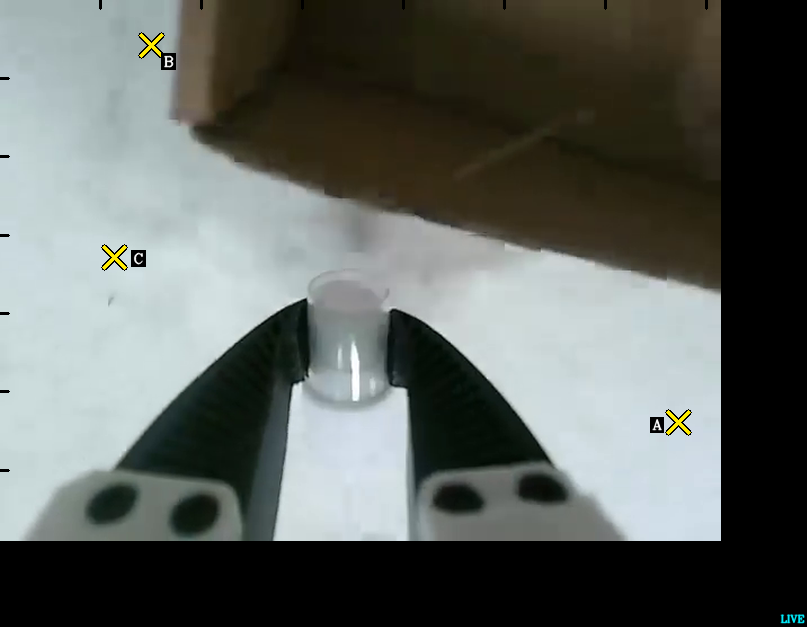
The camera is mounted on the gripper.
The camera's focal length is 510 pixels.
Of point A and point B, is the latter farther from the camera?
no
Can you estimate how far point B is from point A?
I get 18.2 centimetres.
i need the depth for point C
About 13.8 centimetres.
